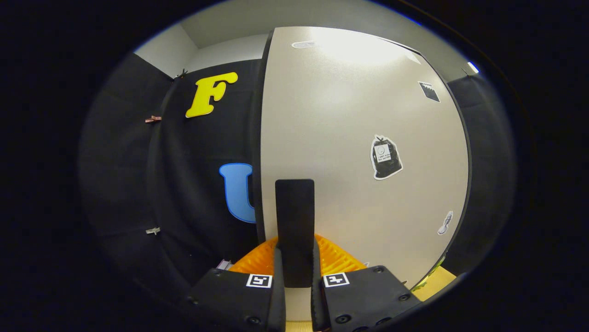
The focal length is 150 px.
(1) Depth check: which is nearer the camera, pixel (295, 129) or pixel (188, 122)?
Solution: pixel (295, 129)
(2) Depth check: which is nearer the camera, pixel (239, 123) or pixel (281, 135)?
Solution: pixel (281, 135)
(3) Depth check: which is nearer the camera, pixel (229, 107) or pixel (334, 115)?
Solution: pixel (334, 115)
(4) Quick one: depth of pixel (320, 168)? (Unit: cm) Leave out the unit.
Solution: 15.0
